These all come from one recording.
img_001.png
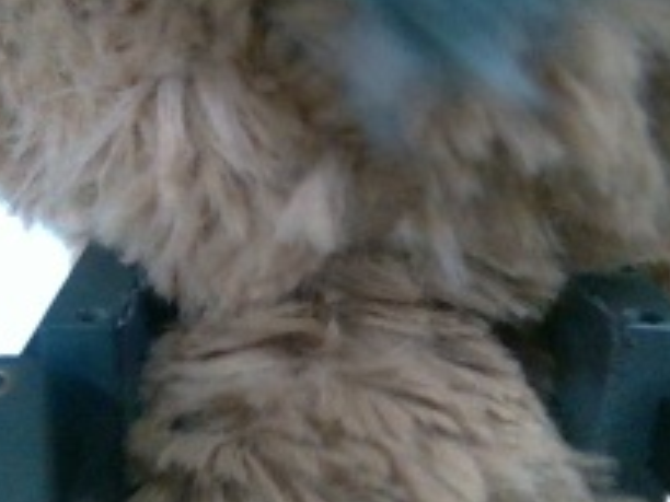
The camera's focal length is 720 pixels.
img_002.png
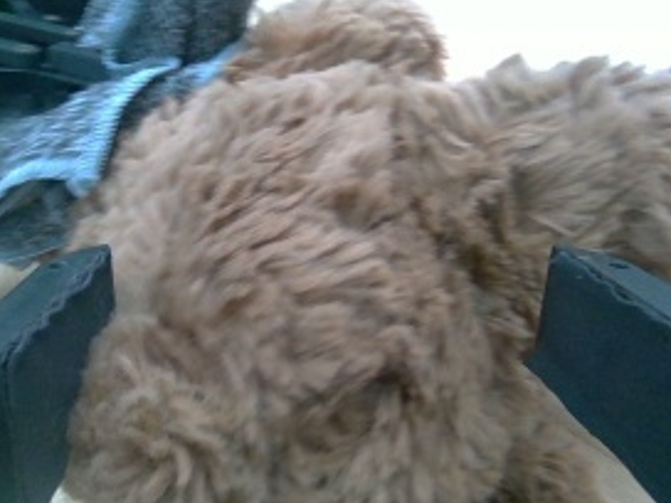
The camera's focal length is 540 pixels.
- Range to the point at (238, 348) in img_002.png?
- 84 mm
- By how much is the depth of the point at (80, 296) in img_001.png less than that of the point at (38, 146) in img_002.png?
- 78 mm
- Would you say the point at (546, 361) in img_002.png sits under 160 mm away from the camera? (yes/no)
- Yes
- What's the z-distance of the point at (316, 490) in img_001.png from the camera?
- 66 mm
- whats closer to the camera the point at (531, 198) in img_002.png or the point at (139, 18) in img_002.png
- The point at (531, 198) in img_002.png
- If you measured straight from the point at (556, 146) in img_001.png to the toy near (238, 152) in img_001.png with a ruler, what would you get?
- 32 mm
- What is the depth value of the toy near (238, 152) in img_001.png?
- 76 mm
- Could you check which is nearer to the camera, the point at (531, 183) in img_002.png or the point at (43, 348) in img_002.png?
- The point at (43, 348) in img_002.png
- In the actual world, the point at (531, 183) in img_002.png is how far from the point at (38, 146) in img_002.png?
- 136 mm
